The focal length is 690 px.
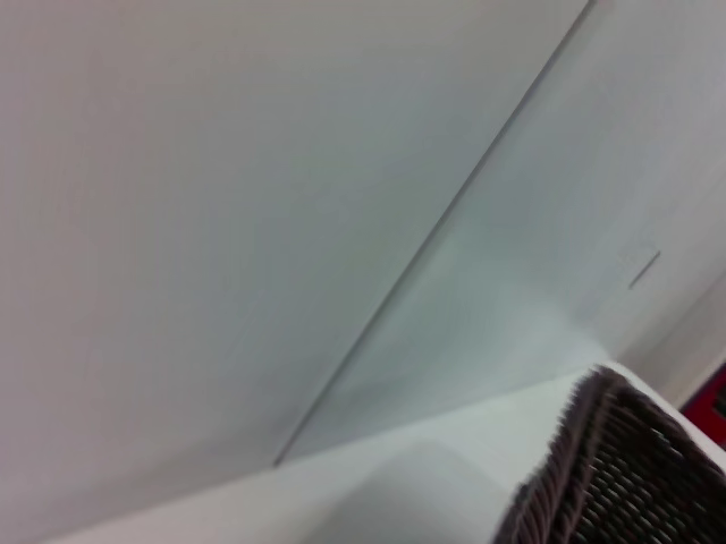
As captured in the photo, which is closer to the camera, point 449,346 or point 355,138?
point 355,138

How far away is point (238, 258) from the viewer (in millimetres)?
268

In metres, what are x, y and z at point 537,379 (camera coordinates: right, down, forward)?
(0.185, 0.106, 0.706)

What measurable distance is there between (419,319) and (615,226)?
21.4cm

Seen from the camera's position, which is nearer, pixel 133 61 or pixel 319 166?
pixel 133 61

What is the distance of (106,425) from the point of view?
282 mm

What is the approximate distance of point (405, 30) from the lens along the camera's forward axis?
246 mm

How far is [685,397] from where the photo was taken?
127.9 cm

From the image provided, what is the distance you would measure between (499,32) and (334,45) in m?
0.087

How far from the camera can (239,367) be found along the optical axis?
0.321 meters

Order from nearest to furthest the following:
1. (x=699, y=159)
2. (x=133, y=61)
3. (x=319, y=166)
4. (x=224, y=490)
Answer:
(x=133, y=61) < (x=319, y=166) < (x=224, y=490) < (x=699, y=159)

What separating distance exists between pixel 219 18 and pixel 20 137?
6.2 centimetres

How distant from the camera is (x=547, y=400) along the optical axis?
0.756 meters

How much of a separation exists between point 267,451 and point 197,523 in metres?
0.056

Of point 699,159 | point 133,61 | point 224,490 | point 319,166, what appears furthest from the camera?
point 699,159

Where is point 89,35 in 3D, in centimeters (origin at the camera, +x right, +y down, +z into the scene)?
(-6.7, -6.0, 17.5)

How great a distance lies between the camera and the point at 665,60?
1.318 ft

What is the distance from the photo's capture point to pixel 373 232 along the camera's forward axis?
1.050 ft

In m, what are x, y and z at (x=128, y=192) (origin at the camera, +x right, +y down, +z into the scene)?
(-0.069, -0.025, 0.213)

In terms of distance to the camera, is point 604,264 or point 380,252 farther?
point 604,264

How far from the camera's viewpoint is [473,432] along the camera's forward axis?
60.8cm

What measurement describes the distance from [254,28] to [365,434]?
35.0 centimetres

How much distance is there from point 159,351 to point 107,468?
6.9cm
